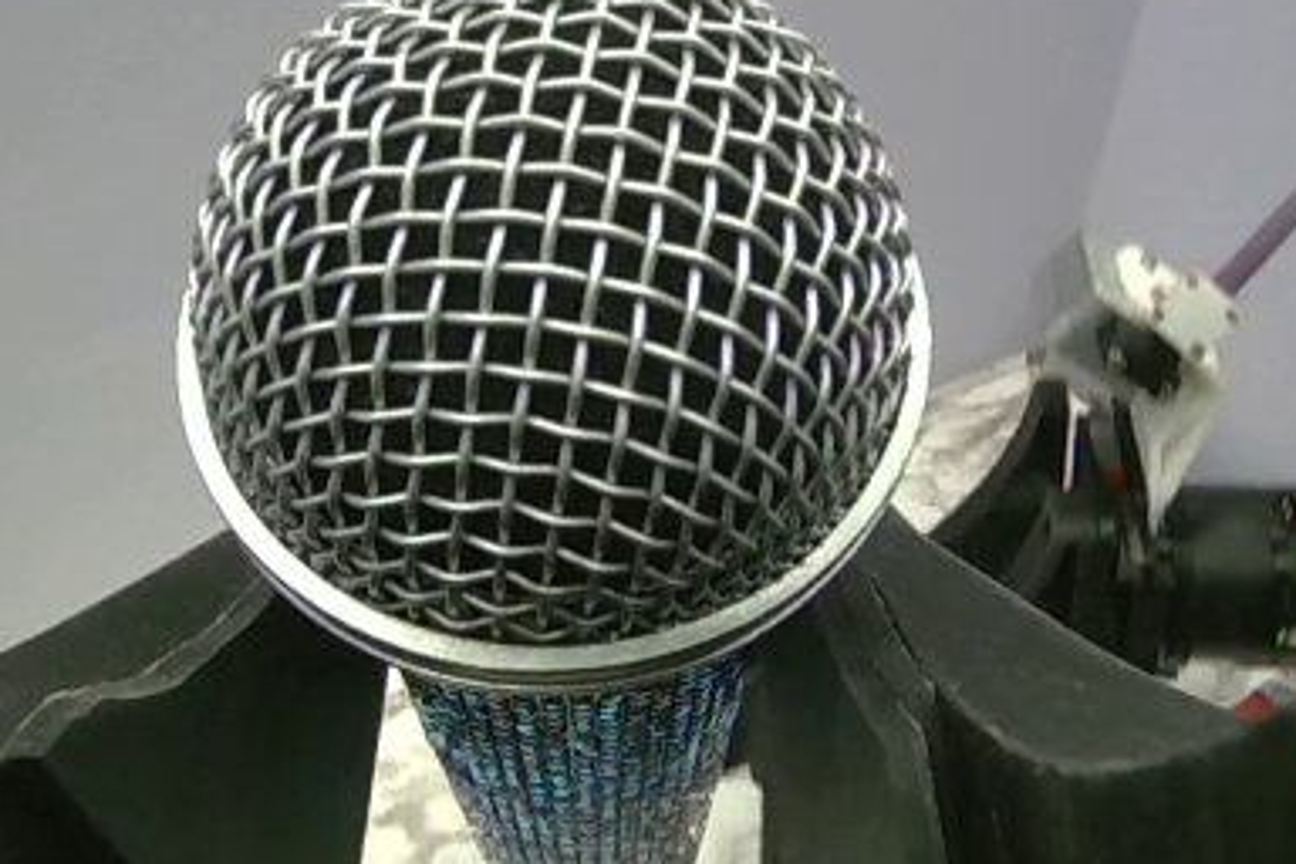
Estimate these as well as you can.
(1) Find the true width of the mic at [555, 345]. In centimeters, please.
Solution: Just about 4.9 cm.
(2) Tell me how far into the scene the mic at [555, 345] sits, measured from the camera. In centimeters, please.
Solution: Close to 7.9 cm.
